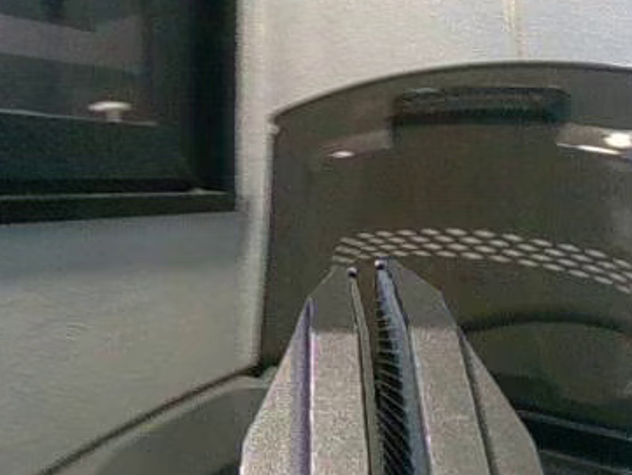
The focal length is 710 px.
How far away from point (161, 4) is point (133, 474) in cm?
52.1

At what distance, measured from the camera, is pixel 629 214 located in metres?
0.521

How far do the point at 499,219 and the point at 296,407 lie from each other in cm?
51.5

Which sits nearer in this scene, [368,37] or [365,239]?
[365,239]

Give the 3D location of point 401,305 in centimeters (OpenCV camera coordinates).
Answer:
(1.1, 0.9, 9.2)

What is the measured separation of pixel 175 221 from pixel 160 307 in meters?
0.096

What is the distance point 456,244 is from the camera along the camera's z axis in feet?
1.950

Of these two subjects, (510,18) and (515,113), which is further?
(510,18)

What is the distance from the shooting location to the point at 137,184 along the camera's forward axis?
2.507ft

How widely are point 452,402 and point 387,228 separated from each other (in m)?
0.552

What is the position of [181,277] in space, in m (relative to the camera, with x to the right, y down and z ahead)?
(-0.149, 0.044, 0.778)

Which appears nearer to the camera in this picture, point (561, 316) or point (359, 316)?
point (359, 316)

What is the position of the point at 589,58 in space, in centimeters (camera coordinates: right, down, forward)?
(25.9, -17.0, 67.0)

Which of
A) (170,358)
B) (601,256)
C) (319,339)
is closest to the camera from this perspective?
(319,339)

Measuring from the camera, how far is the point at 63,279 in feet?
2.179

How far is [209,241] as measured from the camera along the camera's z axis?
0.812m

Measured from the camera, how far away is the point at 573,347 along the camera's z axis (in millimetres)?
551

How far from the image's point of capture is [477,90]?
22.77 inches

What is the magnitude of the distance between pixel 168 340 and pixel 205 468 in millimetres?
197

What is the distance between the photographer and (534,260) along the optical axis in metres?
0.561

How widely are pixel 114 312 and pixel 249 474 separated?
0.665m

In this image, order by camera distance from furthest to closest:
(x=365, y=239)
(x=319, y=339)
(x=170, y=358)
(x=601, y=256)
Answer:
(x=170, y=358) → (x=365, y=239) → (x=601, y=256) → (x=319, y=339)

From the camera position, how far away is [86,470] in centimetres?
49.4
